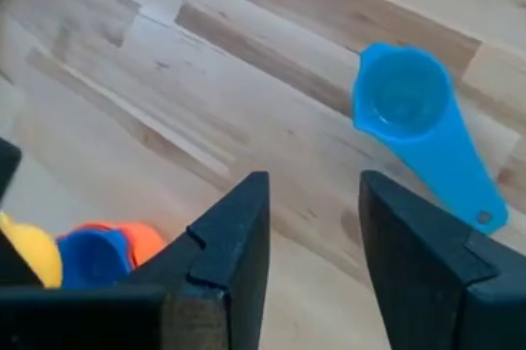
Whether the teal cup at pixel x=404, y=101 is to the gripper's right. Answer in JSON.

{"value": true}

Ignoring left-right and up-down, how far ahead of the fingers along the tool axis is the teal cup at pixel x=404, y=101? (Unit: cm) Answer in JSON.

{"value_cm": 20.2}

